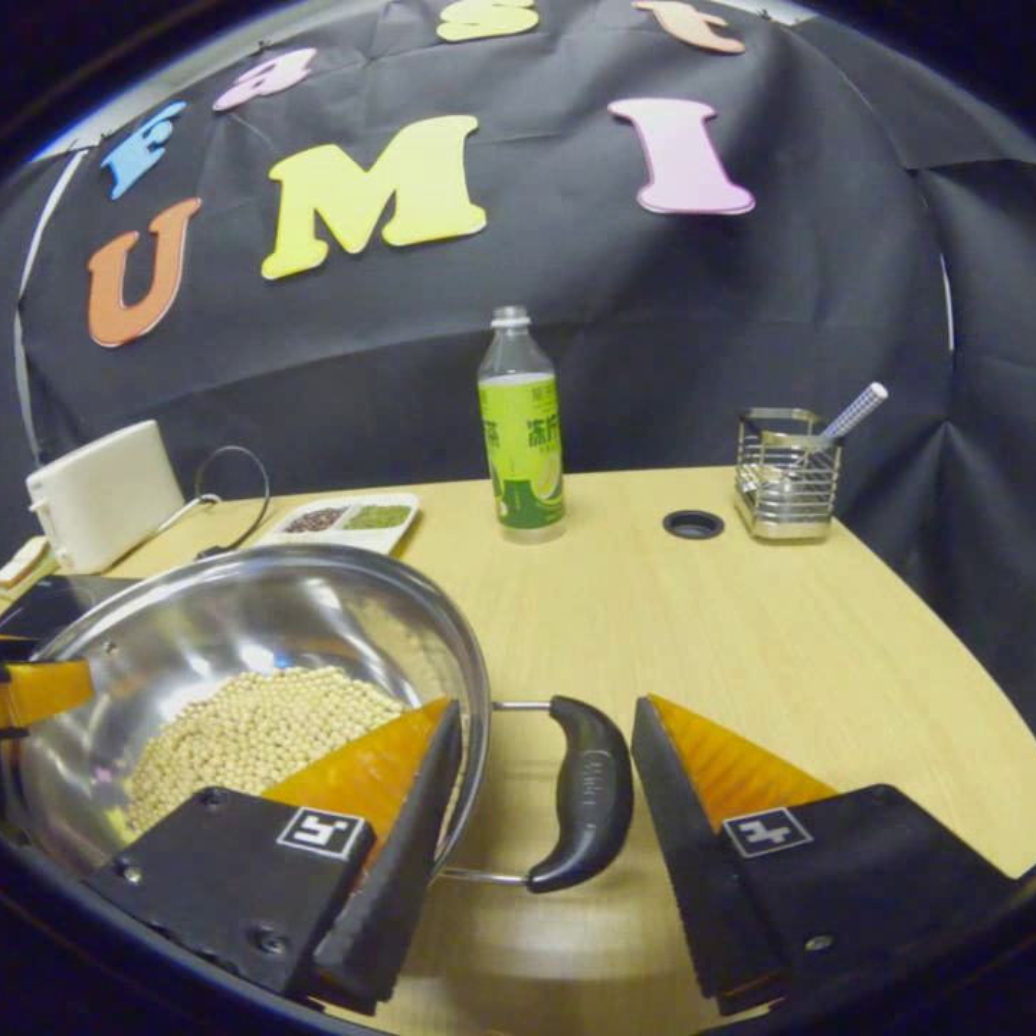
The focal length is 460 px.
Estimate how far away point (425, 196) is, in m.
0.487
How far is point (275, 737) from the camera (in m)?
0.182
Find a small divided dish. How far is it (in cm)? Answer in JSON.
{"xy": [337, 527], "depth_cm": 42.4}
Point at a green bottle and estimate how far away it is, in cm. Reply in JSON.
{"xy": [521, 429], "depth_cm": 34.5}
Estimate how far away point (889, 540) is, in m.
0.681
